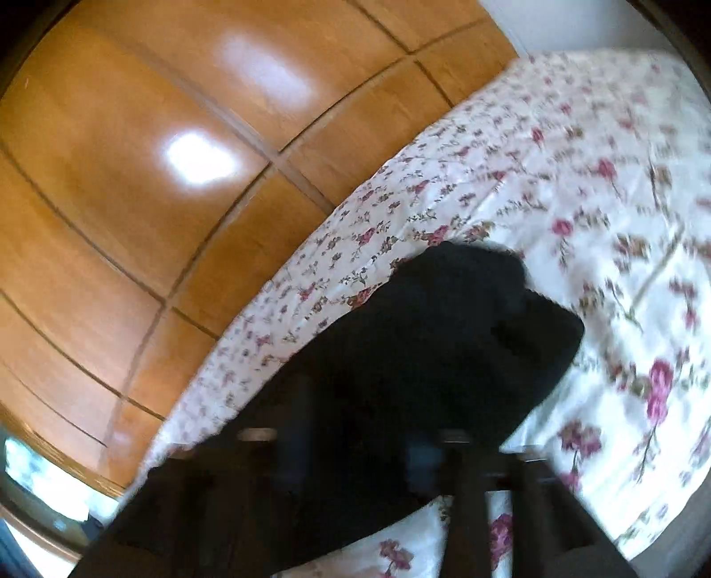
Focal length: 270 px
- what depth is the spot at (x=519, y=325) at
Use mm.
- ~120 millimeters
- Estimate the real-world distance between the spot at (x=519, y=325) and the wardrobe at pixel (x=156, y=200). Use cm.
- ~59.7 centimeters
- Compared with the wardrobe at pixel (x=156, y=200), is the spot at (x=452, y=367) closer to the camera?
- Yes
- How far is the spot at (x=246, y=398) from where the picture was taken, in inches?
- ~11.7 inches
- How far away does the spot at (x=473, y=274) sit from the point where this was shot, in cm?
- ~14.9 centimeters
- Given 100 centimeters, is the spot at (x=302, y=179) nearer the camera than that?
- Yes
